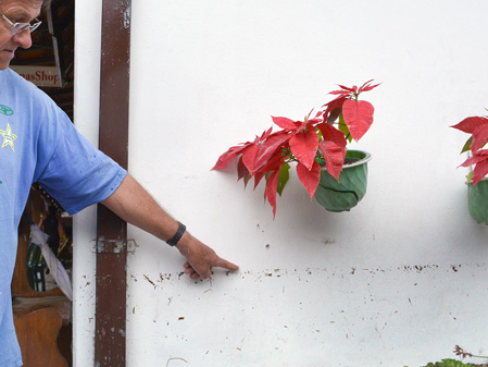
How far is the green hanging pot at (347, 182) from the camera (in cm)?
195.1
